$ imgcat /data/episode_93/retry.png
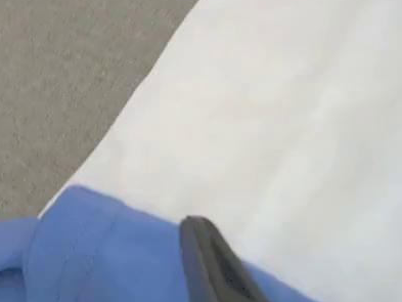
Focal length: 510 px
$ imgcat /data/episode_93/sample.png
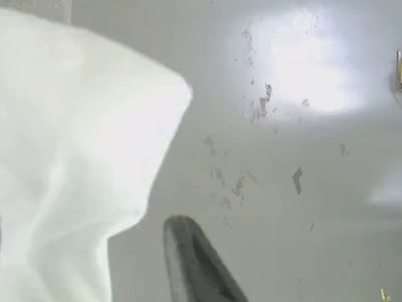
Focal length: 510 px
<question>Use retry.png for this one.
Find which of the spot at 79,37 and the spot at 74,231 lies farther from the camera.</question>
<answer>The spot at 79,37</answer>
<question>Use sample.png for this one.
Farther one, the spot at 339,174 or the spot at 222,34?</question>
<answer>The spot at 339,174</answer>
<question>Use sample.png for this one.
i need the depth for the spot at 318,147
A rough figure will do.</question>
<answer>120 cm</answer>
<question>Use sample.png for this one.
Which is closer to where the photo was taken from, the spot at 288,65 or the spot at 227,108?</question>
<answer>The spot at 227,108</answer>
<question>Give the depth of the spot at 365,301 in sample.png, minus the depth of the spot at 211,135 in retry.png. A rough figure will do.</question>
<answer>119 cm</answer>
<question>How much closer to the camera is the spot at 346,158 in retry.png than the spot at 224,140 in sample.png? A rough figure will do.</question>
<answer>74 cm</answer>
